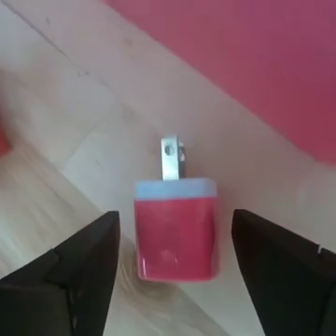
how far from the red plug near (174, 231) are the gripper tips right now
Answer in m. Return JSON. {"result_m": 0.012}
